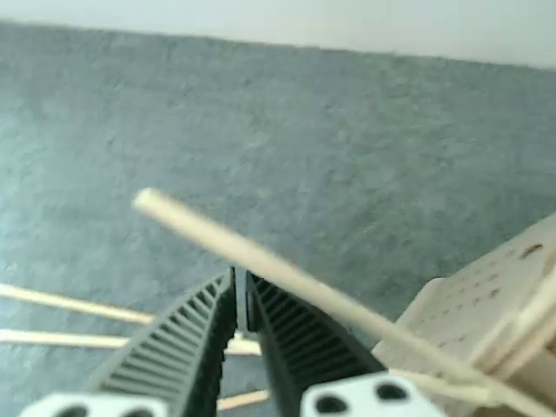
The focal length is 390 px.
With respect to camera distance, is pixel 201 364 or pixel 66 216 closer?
pixel 201 364

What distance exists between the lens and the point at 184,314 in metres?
0.10

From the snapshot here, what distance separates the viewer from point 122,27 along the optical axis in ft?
1.09

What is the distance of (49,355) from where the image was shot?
0.810 feet

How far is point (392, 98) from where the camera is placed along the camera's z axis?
32.7cm

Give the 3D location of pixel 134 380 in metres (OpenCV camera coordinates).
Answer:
(-0.029, 0.035, 0.081)

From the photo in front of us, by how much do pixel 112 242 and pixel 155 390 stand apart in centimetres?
21.7

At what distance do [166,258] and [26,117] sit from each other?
0.532 feet

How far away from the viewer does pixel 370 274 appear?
0.28 metres

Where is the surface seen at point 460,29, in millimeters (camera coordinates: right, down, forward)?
(161, -155, 342)

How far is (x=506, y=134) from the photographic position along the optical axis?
318 mm

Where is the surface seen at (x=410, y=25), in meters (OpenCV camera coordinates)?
(0.118, -0.159, 0.342)

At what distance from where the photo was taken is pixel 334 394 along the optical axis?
71mm

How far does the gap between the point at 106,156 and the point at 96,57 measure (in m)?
0.09

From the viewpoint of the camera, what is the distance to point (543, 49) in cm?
34.2

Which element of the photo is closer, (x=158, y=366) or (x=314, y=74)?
(x=158, y=366)

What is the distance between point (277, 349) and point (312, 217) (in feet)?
0.66

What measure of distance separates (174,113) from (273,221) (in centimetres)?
11.7

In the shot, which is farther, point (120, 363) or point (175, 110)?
point (175, 110)

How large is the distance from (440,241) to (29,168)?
0.31 meters

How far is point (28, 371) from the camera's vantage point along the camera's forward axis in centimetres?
24.2
